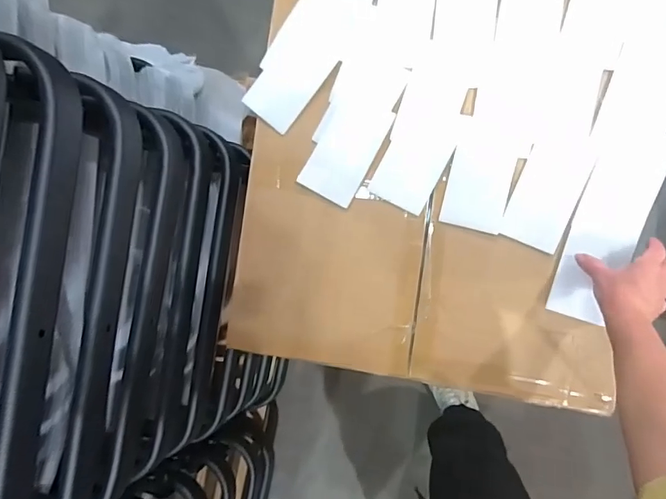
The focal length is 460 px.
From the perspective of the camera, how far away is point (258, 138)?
2.207 ft

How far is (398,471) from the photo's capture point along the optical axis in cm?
114.2

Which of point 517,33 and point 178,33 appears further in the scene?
point 178,33

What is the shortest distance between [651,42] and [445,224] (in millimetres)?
347

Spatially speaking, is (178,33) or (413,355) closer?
(413,355)

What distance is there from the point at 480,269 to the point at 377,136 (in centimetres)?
23.0

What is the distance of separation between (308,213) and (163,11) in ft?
3.54

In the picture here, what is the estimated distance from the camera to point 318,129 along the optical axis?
64.7 cm

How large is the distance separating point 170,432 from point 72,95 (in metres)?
0.48

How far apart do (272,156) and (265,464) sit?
30.85 inches

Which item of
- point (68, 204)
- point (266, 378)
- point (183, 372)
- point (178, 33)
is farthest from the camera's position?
point (178, 33)

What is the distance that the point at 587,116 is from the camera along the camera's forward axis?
562 millimetres

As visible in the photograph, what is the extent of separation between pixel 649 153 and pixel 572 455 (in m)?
0.85

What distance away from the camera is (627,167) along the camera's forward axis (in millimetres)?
539

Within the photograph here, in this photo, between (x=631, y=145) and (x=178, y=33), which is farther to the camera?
(x=178, y=33)

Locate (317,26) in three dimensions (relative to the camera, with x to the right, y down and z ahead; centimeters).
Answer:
(-2.0, -31.5, 64.5)

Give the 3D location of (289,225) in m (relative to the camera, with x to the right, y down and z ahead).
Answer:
(-0.058, -0.033, 0.643)

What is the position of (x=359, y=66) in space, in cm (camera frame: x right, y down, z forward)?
(3.8, -25.3, 62.9)

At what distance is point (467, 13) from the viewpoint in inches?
23.84

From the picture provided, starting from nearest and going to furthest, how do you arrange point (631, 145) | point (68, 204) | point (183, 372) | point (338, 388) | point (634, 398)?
point (634, 398), point (68, 204), point (631, 145), point (183, 372), point (338, 388)

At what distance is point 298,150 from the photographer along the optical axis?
0.65 metres

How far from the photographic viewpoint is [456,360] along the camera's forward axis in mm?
605

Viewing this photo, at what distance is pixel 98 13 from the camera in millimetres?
1386
